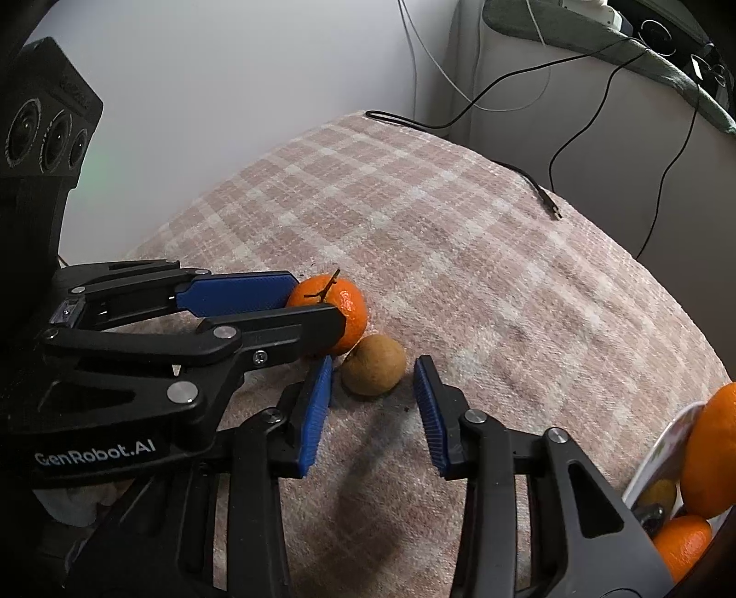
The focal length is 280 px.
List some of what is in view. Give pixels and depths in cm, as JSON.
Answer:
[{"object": "kiwi", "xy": [373, 366], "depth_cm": 11.2}]

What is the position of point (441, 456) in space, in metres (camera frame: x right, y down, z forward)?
(0.020, 0.046, 0.068)

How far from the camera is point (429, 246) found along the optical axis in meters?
0.166

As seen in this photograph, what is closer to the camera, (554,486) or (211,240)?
(554,486)

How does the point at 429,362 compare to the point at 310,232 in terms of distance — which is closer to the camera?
the point at 429,362

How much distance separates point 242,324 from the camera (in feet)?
0.270

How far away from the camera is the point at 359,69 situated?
0.889 feet

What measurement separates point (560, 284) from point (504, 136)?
391mm

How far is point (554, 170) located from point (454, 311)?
0.416m

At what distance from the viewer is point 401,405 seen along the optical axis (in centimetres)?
12.0

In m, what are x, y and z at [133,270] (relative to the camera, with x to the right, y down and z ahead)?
(-0.112, -0.009, 0.099)

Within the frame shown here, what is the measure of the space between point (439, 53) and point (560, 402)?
489mm

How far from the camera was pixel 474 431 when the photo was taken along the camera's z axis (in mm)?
71

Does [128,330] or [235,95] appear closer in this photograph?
[128,330]

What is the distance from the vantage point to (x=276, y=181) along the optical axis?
0.697 feet

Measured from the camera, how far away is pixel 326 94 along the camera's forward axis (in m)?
0.267

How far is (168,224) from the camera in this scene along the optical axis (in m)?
0.199

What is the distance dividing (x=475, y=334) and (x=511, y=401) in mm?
38
